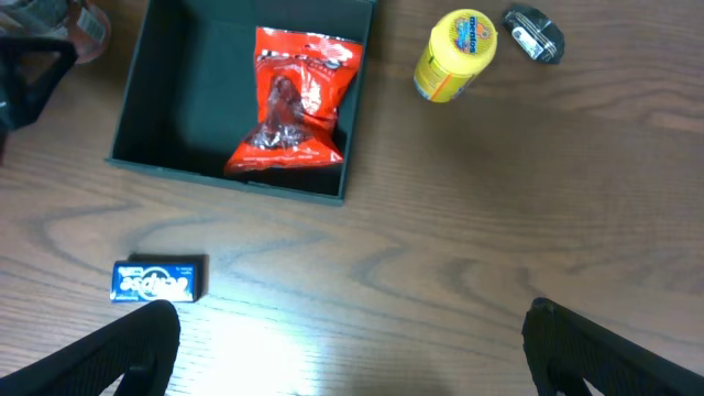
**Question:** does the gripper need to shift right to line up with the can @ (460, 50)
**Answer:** yes

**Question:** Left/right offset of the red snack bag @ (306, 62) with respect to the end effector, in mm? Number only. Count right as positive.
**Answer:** -43

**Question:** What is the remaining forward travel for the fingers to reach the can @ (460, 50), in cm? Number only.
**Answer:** 25.2

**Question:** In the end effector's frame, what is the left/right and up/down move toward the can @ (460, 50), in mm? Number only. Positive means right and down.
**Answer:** (92, -59)

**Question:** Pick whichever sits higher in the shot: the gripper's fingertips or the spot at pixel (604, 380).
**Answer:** the gripper's fingertips

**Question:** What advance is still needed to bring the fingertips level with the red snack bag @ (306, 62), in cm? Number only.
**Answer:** 29.4

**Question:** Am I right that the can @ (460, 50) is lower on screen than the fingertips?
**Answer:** no

